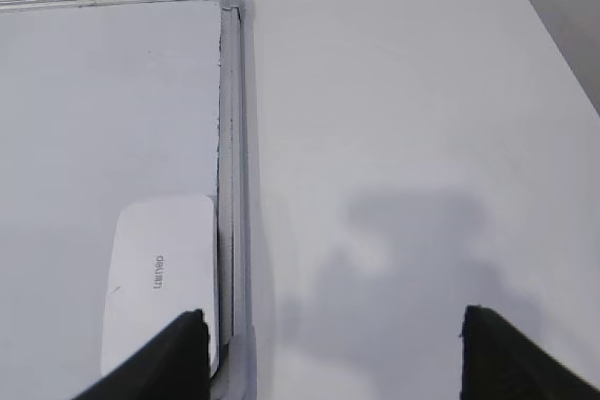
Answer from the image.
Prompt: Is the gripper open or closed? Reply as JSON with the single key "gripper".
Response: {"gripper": "open"}

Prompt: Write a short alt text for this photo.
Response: A white rounded object lies on a pale surface beside a metal-edged strip, with two dark gripper fingers at the bottom of the view.

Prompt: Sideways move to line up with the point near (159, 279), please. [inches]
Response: left by 3.9 inches

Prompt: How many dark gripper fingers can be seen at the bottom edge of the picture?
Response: Two dark gripper fingers can be seen.

